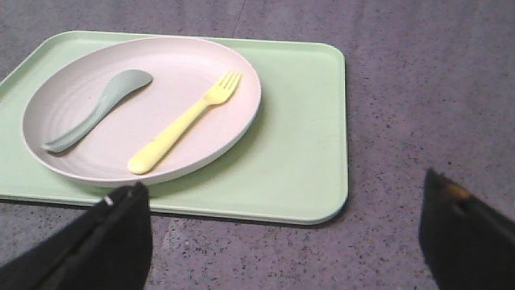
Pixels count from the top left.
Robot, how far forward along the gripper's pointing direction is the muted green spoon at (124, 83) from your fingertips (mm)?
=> 339 millimetres from the fingertips.
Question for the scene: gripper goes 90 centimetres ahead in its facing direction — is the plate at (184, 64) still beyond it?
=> no
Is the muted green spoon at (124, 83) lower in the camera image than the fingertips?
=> No.
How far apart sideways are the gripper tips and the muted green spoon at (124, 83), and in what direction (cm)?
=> Should be 16.8 centimetres left.
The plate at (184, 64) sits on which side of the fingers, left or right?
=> For the plate at (184, 64), it's left.
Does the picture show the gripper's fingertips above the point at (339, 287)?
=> Yes.
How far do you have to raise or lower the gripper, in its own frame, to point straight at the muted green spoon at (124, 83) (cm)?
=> Go 7.9 centimetres down.
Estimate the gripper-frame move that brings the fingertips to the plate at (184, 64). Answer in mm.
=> Shift 113 millimetres left, 72 millimetres down and 388 millimetres forward.
